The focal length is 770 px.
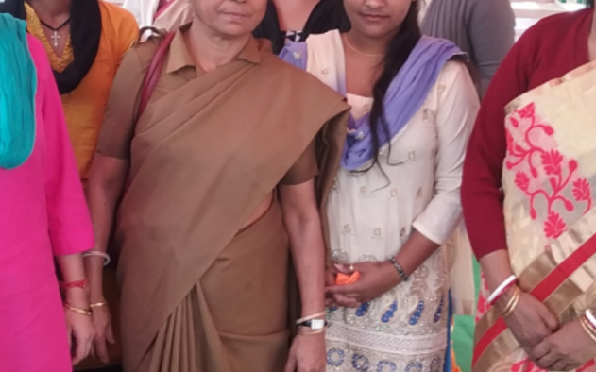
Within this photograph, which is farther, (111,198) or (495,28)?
(495,28)

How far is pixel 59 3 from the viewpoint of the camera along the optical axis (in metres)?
2.13

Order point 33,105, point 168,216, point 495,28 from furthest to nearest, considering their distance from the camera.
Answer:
1. point 495,28
2. point 168,216
3. point 33,105

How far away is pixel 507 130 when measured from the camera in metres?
1.72

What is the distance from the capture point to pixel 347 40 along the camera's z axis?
196cm

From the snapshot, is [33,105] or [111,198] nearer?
[33,105]

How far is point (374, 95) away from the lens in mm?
1835

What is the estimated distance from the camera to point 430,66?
1.83 metres

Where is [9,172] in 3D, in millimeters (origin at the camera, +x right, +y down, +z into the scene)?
(-551, -26, 1441)

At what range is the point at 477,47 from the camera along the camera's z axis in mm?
2538

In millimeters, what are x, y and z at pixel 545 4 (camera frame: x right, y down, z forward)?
(1920, -1414, 6046)

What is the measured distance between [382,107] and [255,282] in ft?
1.67

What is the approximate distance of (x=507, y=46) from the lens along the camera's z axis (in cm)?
254

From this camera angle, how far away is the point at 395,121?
1.80 metres

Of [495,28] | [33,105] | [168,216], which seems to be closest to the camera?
[33,105]

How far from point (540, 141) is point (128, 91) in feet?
3.06

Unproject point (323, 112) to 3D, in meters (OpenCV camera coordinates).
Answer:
(0.06, -0.17, 1.76)

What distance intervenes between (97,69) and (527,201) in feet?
3.92

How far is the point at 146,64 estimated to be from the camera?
1.80 m

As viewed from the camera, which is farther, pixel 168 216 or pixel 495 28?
pixel 495 28

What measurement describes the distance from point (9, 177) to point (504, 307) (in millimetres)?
1067

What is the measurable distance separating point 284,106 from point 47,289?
0.66 m

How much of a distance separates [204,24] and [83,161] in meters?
0.59
